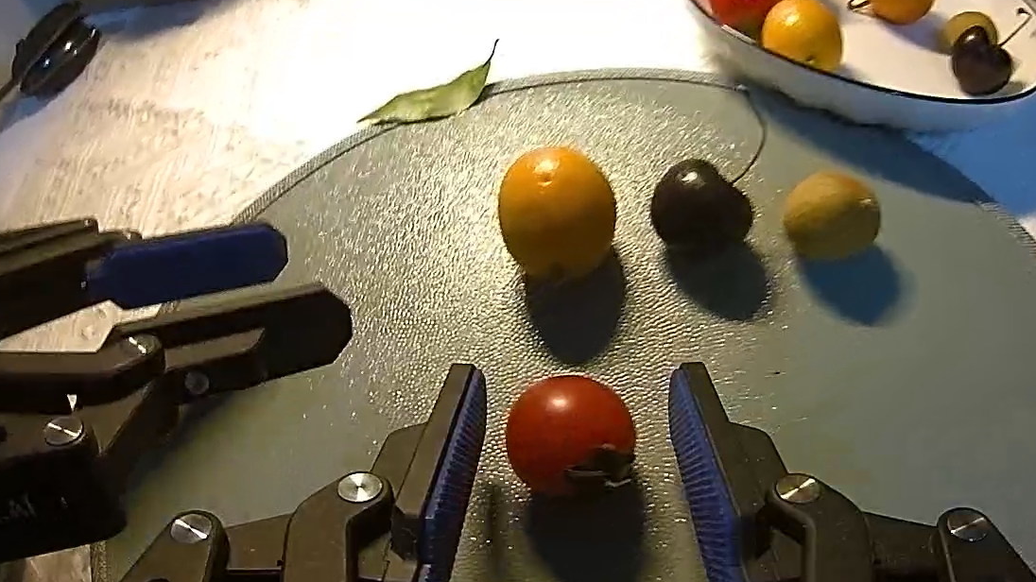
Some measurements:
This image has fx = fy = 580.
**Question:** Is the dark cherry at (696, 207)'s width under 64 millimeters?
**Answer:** yep

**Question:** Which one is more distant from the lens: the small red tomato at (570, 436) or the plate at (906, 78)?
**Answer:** the plate

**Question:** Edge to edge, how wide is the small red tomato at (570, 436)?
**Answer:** 26 millimeters

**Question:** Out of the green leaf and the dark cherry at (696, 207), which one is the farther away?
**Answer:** the green leaf

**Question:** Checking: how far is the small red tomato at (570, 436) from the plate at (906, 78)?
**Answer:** 201 millimeters

